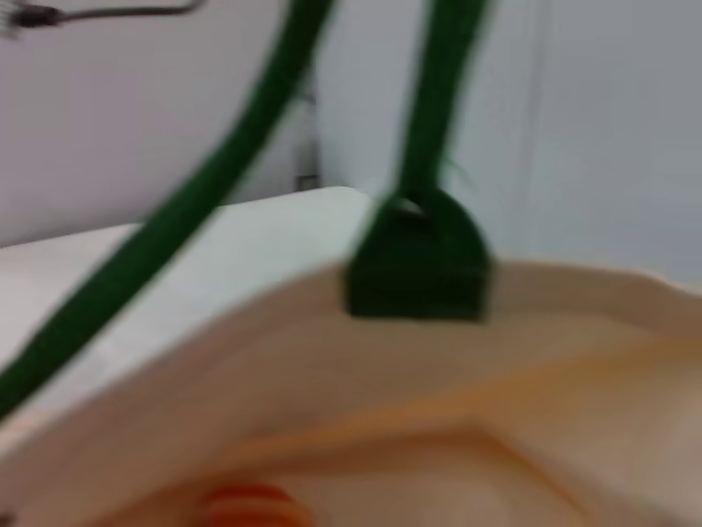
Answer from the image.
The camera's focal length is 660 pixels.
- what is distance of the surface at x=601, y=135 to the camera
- 17.7 inches.
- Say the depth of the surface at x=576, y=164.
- 18.7 inches.
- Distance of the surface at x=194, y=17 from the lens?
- 28.3 inches.
